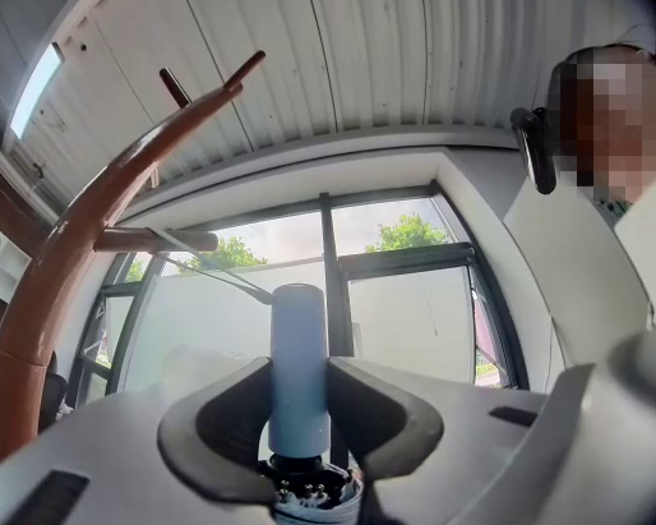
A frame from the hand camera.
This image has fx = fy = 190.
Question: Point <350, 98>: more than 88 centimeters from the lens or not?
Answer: yes

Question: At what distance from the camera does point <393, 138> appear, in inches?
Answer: It's roughly 50.9 inches from the lens.

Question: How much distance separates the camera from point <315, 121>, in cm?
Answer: 132.9 centimeters.

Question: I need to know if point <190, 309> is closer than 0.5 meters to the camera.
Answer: no

